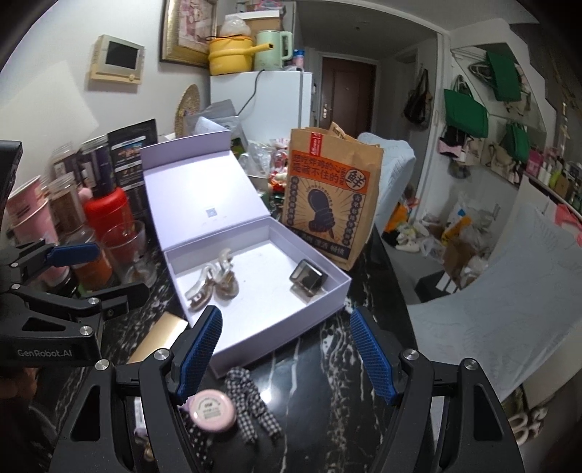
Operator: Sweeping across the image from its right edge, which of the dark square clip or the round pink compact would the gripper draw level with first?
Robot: the dark square clip
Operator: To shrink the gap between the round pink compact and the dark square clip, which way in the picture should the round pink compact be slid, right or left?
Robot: right
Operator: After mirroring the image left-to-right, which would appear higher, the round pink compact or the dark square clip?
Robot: the dark square clip
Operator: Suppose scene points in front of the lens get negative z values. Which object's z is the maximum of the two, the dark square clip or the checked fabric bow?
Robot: the checked fabric bow
